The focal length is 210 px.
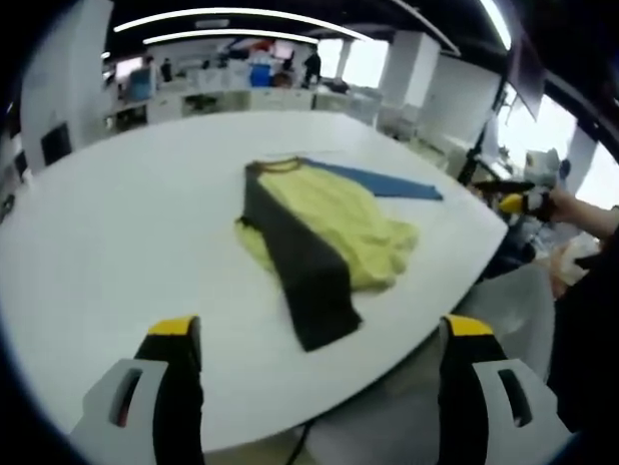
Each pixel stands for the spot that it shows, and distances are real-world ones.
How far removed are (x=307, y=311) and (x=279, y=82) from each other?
2.594m

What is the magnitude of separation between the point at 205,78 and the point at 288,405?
8.320ft

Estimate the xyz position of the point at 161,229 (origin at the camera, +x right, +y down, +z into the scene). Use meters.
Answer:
(-0.264, -0.004, 0.314)

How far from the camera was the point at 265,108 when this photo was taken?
2.125 metres

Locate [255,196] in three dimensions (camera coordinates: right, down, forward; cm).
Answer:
(-10.5, -6.9, 40.3)

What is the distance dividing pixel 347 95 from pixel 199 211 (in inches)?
108.43

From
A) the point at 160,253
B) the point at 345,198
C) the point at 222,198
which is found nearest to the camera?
the point at 160,253

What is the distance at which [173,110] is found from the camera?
160.7cm

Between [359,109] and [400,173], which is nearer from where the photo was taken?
[400,173]

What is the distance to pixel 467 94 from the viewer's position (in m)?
2.902

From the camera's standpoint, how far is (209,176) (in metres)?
0.455

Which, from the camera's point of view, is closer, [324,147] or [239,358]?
[239,358]

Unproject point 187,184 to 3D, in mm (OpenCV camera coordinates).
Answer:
(-279, -107, 421)

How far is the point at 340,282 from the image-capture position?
279 mm

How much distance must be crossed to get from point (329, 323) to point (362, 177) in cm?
42.3

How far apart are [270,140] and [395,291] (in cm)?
60.3

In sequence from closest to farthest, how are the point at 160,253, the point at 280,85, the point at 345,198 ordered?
1. the point at 160,253
2. the point at 345,198
3. the point at 280,85

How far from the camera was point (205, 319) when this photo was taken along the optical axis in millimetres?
228

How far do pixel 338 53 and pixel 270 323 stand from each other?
6559 mm

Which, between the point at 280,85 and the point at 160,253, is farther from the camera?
the point at 280,85

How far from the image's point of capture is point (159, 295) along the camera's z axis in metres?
0.232

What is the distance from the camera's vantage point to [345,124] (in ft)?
3.325

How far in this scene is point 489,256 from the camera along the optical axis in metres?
0.409
